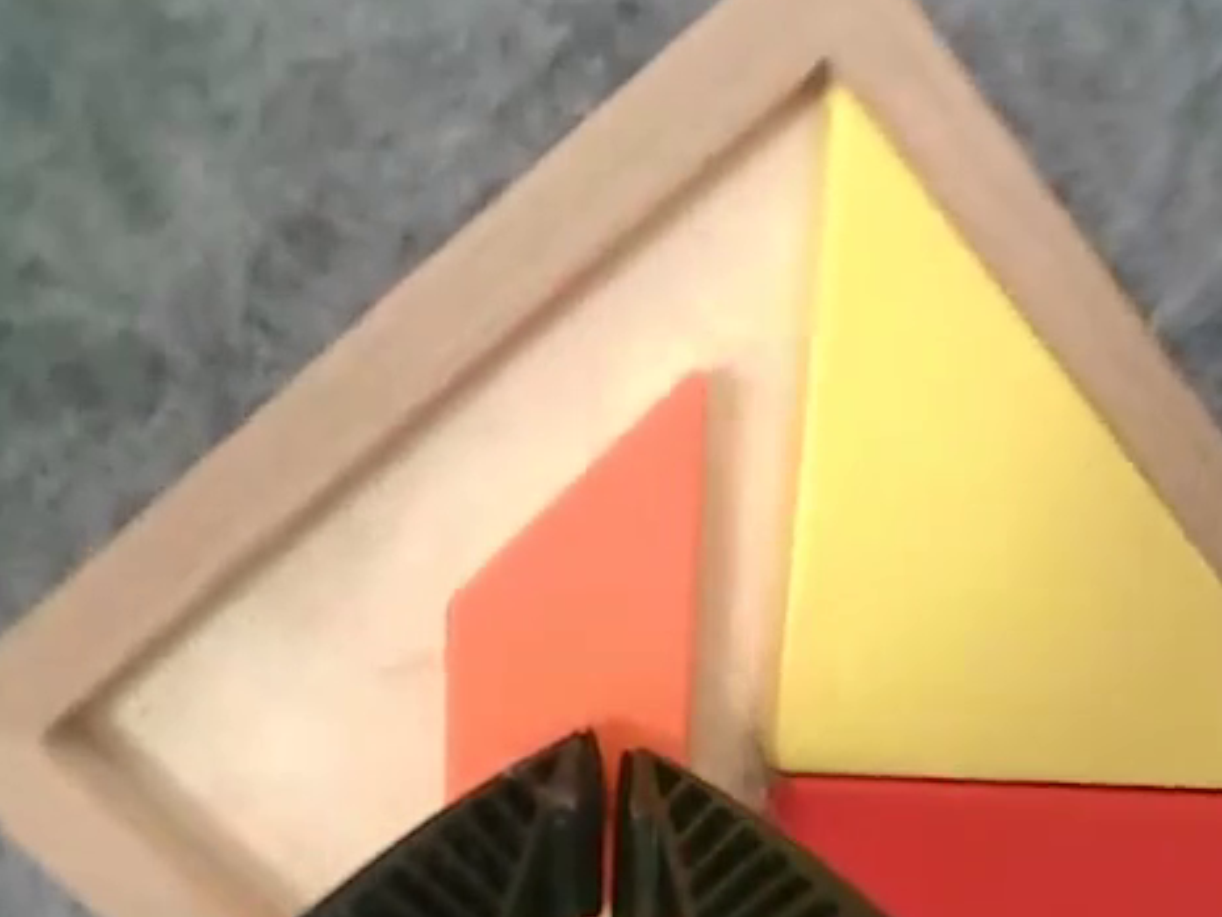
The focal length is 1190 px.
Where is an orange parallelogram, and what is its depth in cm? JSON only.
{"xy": [592, 616], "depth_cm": 12.6}
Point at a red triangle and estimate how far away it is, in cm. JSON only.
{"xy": [1065, 878], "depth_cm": 13.5}
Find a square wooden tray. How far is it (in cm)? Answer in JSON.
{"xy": [329, 405], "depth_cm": 12.0}
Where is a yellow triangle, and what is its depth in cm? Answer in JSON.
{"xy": [1013, 589], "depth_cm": 12.9}
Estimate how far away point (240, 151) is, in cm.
12.1
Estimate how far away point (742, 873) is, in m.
0.10
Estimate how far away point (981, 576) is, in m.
0.13
